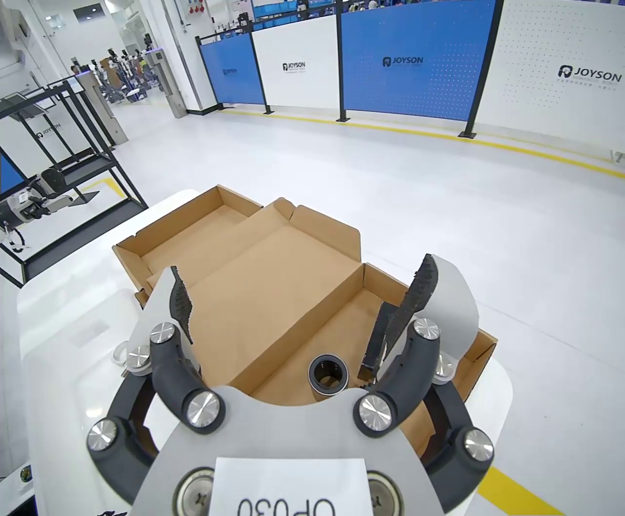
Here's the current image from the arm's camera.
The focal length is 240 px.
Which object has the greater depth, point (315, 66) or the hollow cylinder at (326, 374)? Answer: point (315, 66)
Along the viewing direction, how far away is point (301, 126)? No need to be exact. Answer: about 291cm
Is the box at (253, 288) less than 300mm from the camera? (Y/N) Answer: N
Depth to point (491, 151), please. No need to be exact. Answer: about 186cm
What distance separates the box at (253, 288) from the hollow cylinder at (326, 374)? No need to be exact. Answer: about 18cm
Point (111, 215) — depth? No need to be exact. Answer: about 169cm
